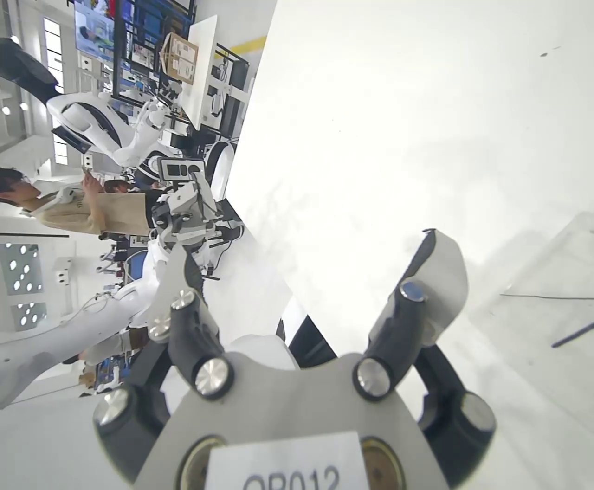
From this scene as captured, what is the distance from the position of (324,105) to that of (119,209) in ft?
6.014

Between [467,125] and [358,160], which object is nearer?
[467,125]

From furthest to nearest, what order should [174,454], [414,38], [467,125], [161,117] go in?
1. [161,117]
2. [414,38]
3. [467,125]
4. [174,454]

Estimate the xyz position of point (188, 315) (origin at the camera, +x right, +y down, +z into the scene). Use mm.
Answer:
(-41, 30, 76)

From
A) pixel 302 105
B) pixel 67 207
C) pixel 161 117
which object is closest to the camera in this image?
pixel 302 105

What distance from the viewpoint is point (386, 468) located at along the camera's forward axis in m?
0.043

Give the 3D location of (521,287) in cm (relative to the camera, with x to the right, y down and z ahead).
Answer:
(17.2, 4.3, 16.3)

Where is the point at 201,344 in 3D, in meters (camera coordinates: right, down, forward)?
(-0.032, 0.037, 0.068)

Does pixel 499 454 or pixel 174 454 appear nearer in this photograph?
pixel 174 454

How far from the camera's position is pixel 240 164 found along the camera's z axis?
579 millimetres

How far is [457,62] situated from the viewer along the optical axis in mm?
204

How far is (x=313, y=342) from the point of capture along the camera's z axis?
83.3cm

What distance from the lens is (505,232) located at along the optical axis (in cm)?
17.3

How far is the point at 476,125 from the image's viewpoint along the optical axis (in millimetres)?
191

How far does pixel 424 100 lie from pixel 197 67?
5.524 ft

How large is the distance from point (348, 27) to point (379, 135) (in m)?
0.191

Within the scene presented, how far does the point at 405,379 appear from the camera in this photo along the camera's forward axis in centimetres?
22.2

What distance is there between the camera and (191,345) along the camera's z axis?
67 millimetres

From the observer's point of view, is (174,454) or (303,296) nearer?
(174,454)

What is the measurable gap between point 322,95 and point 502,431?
446 mm

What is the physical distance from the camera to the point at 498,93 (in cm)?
18.0

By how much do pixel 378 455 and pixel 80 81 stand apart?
5.936 metres

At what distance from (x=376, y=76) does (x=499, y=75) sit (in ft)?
0.442
